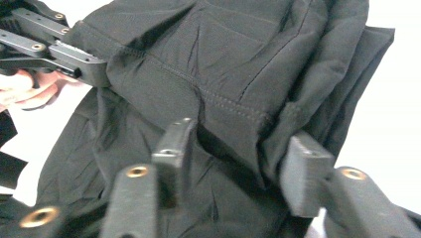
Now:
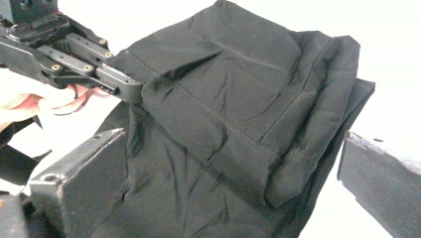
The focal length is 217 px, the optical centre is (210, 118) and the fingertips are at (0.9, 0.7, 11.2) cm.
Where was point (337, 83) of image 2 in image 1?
[343, 27]
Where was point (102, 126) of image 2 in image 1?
[72, 118]
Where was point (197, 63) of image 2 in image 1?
[167, 25]
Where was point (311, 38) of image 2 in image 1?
out of view
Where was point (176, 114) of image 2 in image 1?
[148, 90]
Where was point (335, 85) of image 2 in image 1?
[340, 29]
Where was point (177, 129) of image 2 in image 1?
[151, 107]
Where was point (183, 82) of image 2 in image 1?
[153, 50]
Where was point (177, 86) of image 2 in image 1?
[148, 56]
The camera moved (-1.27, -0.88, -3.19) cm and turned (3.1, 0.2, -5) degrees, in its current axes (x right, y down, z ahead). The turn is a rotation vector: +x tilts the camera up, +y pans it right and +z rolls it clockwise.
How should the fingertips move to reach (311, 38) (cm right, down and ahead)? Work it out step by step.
In image 1: out of view, so can't triangulate
Estimated depth ≈ 18.0 cm
Right of the camera ≈ 8.5 cm
Down from the camera ≈ -6.8 cm
From the fingertips = (right, down, depth) − fingertips = (8.5, -6.8, 18.0) − (0.9, 0.7, 11.2) = (7.6, -7.5, 6.8) cm
If I closed now, would that point be between the fingertips? no
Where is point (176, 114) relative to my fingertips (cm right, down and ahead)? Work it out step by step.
In image 1: (148, 90)
Lens distortion: small
Without the rotation = (148, 90) rotated by (-3.1, -0.2, 5) degrees = (150, 97)
Shift in x = 150 − 176 = -26 px
Pixels from centre = 150 − 210 = -60 px
Depth = (focal length × move right − pixels from centre × move ahead) ÷ shift = (217 × (-1.27) − (-60) × (-3.19)) ÷ (-26) = (-275.59 − 191.4) ÷ (-26) = -466.99 ÷ (-26) = 18.0 cm
Right of the camera = (x − centre x) × depth ÷ focal length = (176 − 210) × 18.0 ÷ 217 = -2.8 cm
Down from the camera = (y − centre y) × depth ÷ focal length = (114 − 118) × 18.0 ÷ 217 = -0.3 cm
From the fingertips = (right, down, depth) − fingertips = (-2.8, -0.3, 18.0) − (0.9, 0.7, 11.2) = (-3.7, -1.0, 6.8) cm
If I closed now, would that point be between the fingertips? no
